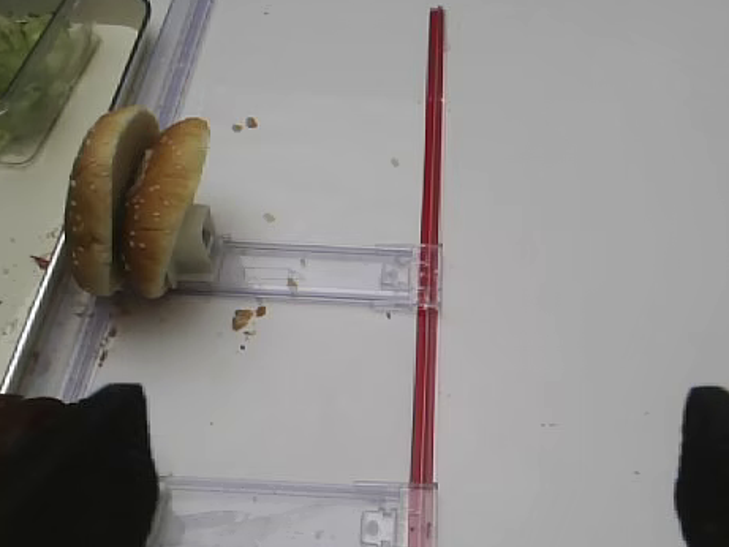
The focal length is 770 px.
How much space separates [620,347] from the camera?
38.6 centimetres

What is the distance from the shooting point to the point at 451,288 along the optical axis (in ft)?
1.33

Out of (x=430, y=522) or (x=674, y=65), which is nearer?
(x=430, y=522)

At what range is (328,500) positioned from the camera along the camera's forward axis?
0.34m

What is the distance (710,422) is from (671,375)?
291 mm

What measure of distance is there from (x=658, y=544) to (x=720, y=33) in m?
0.37

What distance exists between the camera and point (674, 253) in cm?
41.8

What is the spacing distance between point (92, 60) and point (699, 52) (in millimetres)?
405

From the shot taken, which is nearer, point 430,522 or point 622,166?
point 430,522

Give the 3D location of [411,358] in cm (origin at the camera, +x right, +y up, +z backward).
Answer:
(2.4, -4.2, -38.4)

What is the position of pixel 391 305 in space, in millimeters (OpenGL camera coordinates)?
(14, -17, -401)

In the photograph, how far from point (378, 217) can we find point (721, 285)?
0.623 ft

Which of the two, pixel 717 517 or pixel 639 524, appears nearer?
pixel 717 517

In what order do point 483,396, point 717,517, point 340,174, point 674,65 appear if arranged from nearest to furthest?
point 717,517 → point 483,396 → point 340,174 → point 674,65

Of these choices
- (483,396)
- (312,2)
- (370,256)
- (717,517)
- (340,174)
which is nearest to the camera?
(717,517)

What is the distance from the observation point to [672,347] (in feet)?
1.26

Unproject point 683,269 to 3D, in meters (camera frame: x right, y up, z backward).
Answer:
(0.174, 0.002, -0.412)

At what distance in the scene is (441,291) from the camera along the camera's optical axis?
1.329 feet

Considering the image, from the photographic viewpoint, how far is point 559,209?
1.431ft

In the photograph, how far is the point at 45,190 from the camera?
445 mm

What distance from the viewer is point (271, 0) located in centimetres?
54.6

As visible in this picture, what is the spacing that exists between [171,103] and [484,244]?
0.712ft

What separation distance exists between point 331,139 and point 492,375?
0.18 m
